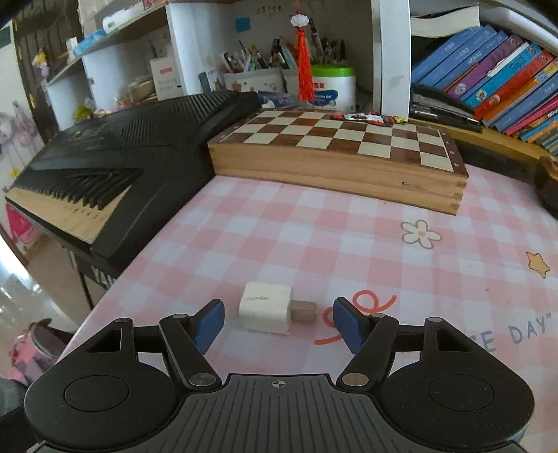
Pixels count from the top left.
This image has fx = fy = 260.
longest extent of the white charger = 5.0 centimeters
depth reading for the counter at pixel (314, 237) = 22.3 centimeters
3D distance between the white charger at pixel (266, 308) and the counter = 9.3 centimeters
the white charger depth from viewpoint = 14.9 centimeters
